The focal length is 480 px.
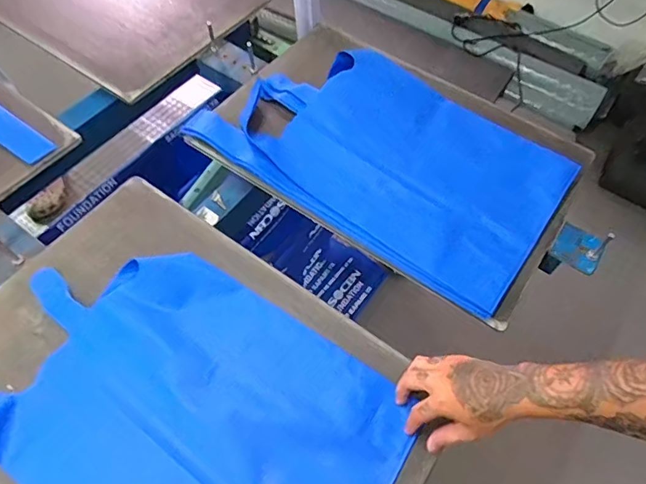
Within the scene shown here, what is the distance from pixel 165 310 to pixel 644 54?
2146mm

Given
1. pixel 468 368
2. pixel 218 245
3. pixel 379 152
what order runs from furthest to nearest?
pixel 379 152, pixel 218 245, pixel 468 368

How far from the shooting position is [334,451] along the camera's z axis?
0.590 m

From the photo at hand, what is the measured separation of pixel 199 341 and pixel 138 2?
0.730 meters

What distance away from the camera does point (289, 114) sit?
32.83 inches

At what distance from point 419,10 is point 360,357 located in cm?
168.6

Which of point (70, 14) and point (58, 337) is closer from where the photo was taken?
point (58, 337)

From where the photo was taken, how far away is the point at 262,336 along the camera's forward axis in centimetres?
65.2

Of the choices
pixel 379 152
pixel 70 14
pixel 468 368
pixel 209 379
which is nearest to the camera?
pixel 468 368

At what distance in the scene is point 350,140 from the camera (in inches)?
32.08

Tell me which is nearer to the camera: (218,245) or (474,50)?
(218,245)

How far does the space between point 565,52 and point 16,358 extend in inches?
77.46

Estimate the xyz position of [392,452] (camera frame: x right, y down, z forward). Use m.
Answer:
(0.084, 0.251, 0.586)

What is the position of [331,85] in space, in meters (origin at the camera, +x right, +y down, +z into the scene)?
(0.016, -0.280, 0.845)

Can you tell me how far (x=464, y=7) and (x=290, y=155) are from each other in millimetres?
1511

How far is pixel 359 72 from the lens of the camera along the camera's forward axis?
33.55 inches

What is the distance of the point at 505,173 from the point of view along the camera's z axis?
0.775 metres

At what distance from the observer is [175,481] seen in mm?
576

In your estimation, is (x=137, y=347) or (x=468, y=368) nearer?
(x=468, y=368)

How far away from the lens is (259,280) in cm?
69.5

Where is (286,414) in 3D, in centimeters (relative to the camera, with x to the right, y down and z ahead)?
(-4.4, 20.9, 60.7)

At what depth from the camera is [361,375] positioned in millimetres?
628

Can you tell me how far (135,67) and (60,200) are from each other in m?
0.985
